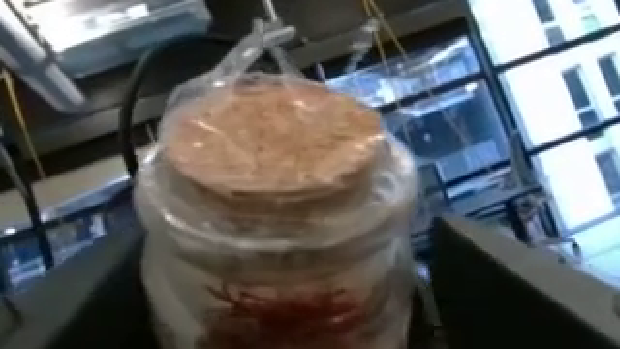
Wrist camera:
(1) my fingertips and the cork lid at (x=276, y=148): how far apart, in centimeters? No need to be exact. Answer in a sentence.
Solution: Distance from the claw tips to the cork lid at (x=276, y=148) is estimated at 3cm.
